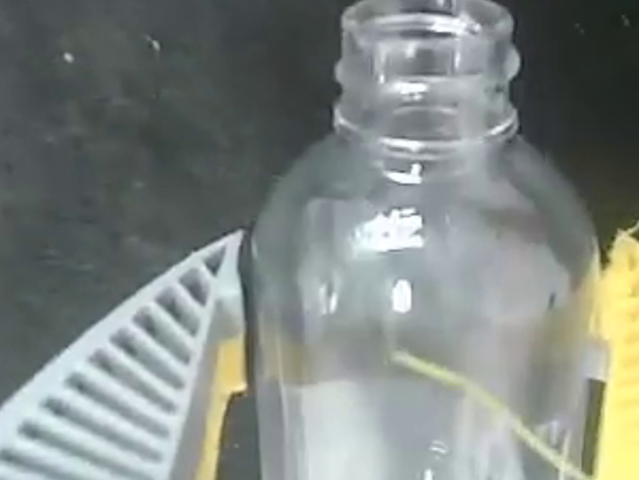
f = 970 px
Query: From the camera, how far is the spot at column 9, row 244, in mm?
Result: Measured from the camera, the spot at column 9, row 244 is 144 millimetres away.
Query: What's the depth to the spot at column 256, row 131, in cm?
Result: The z-distance from the camera to the spot at column 256, row 131 is 13.3 centimetres.
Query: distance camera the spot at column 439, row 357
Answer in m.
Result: Along the camera's viewing axis, the spot at column 439, row 357 is 0.111 metres out.
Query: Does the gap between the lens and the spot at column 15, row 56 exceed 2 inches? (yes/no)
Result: Yes
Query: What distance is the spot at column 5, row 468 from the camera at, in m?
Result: Seen from the camera, the spot at column 5, row 468 lies at a depth of 0.090 metres.
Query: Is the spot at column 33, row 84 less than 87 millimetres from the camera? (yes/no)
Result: No
